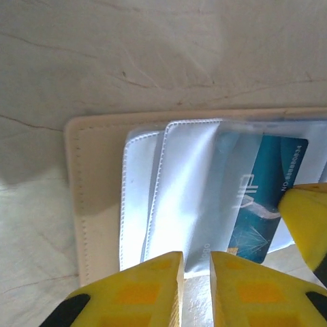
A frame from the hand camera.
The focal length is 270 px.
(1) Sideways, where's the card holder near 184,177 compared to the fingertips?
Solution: left 0.2 inches
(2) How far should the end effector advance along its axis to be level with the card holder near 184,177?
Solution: ~1.5 inches
